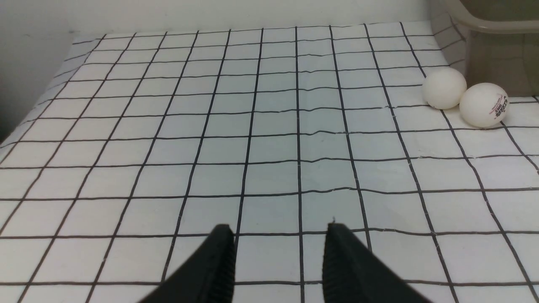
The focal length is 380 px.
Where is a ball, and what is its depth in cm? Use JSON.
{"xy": [444, 84], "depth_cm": 37.1}
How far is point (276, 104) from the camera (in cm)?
41.8
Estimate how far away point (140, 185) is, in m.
0.336
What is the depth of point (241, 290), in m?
0.256
